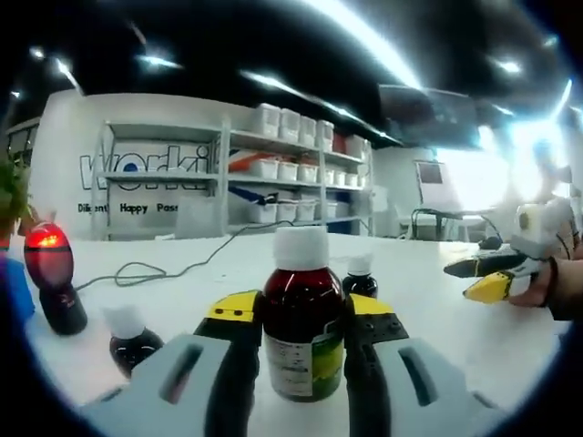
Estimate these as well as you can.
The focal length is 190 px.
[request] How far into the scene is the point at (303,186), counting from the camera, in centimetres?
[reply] 286.1 centimetres.
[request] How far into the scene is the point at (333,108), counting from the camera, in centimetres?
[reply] 338.2 centimetres.
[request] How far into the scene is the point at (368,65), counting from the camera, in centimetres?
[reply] 225.4 centimetres.
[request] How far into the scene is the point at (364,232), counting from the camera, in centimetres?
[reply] 396.8 centimetres.
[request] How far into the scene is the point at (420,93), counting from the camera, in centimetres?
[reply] 79.2 centimetres.
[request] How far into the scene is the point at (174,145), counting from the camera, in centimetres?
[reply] 202.8 centimetres.
